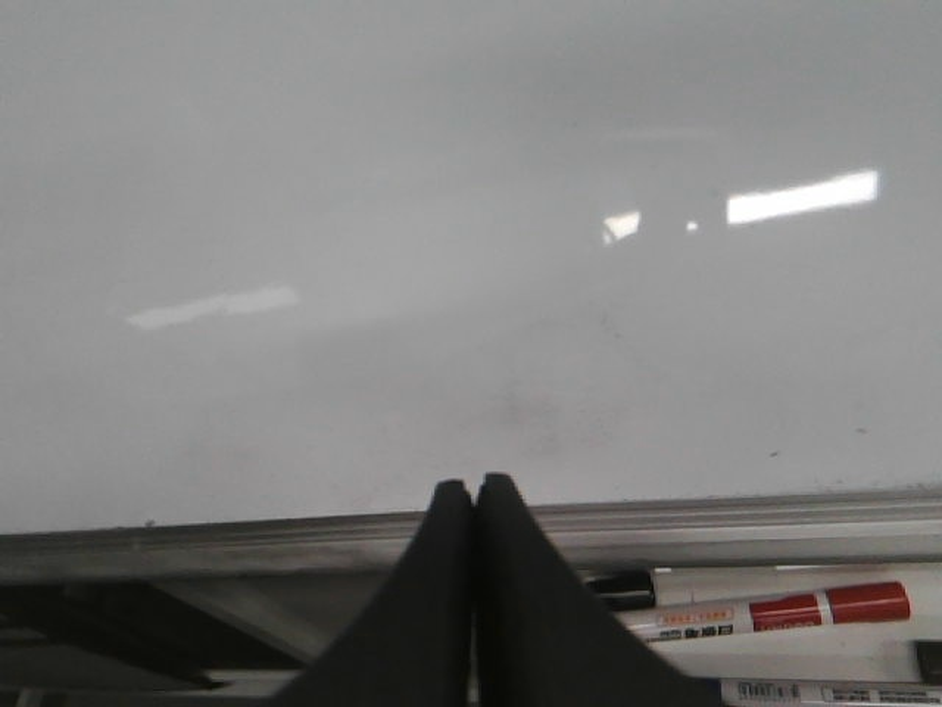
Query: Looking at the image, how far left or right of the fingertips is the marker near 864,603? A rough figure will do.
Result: Maybe 10 cm right.
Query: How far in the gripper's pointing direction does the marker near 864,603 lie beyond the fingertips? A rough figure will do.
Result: Roughly 6 cm.
